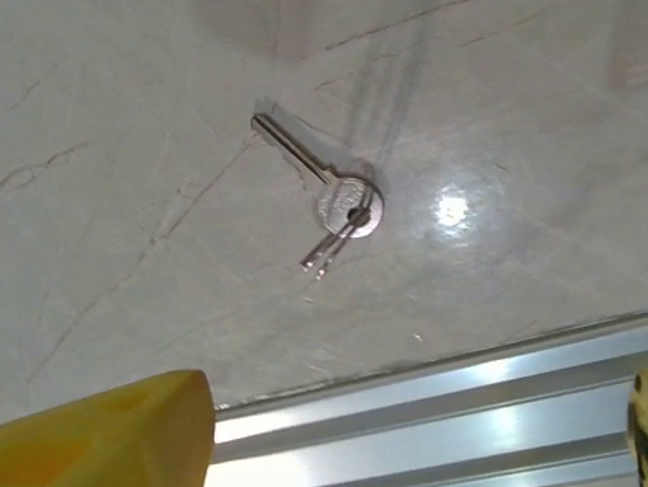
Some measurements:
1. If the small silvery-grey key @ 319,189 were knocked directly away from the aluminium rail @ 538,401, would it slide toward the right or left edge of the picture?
left
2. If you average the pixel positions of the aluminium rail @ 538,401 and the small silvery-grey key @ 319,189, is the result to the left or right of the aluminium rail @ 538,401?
left
